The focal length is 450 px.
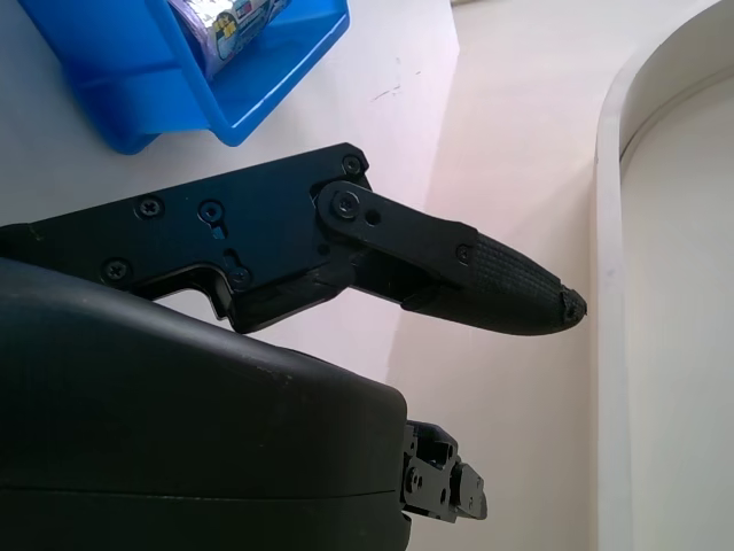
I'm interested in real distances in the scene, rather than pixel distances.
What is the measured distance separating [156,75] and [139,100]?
0.021 m

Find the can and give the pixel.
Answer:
(224, 21)

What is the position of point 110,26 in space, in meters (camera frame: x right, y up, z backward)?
(-0.103, 0.097, -0.173)

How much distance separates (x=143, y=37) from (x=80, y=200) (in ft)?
0.280

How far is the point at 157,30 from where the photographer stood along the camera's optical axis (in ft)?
0.546

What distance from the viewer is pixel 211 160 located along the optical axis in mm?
282

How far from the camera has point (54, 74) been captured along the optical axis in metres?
0.199

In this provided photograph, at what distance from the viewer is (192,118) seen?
19.6cm

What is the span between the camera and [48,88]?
0.646 feet

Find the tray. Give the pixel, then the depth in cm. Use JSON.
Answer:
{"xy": [131, 96], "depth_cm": 19.8}

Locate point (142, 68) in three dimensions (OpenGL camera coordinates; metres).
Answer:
(-0.096, 0.085, -0.183)

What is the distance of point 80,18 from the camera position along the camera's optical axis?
0.176 m

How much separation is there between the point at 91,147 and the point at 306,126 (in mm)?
188

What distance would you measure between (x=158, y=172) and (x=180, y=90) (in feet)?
0.256

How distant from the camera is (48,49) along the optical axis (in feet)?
0.644

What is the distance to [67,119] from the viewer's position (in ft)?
0.671
